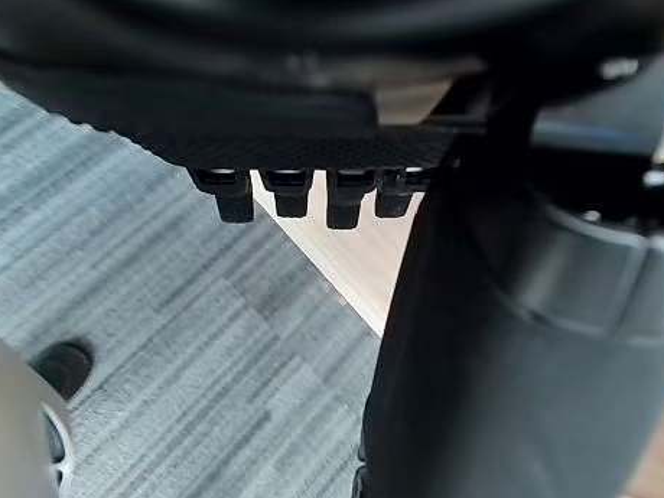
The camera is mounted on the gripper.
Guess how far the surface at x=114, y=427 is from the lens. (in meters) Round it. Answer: 0.52 meters
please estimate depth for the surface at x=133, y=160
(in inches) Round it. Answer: 23 inches
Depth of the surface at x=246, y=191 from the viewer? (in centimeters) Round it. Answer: 13 centimeters
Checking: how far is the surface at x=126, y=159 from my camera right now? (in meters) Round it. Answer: 0.59 meters
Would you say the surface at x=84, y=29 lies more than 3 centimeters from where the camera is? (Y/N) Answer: Y
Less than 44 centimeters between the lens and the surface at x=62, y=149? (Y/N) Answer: N
